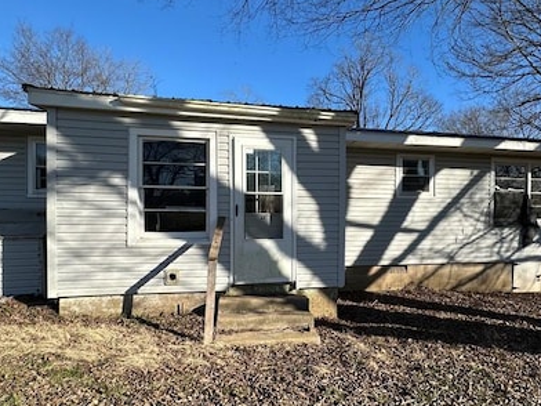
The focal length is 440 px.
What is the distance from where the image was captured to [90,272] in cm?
579

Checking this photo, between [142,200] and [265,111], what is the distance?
6.47 feet

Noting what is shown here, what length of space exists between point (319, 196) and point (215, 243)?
178 cm

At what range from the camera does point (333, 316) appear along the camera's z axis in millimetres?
6208

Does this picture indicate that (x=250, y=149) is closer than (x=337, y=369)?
No

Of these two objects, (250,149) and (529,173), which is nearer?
(250,149)

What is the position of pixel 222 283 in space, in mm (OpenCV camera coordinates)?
(-622, 1099, 6021)

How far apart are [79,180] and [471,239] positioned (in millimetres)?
7028

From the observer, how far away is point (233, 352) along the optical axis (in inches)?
181

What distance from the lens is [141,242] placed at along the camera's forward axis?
5886 millimetres

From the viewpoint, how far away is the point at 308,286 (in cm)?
623

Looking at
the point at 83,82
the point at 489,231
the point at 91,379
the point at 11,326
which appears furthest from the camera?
the point at 83,82

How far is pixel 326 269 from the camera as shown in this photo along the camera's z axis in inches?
247

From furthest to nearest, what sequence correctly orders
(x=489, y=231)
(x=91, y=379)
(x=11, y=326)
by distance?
1. (x=489, y=231)
2. (x=11, y=326)
3. (x=91, y=379)

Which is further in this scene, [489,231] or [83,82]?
[83,82]

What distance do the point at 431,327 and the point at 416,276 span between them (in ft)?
9.59

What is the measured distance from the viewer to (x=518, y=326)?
18.4ft

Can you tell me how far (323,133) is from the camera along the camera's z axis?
20.4 ft

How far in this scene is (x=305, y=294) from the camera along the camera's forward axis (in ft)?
20.4

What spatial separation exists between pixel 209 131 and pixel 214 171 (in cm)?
53

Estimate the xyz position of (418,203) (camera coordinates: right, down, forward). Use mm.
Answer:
(2914, 17, 8331)

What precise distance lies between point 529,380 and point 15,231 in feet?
23.5

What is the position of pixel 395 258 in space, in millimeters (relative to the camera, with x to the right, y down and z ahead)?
(2440, 1092, 8289)
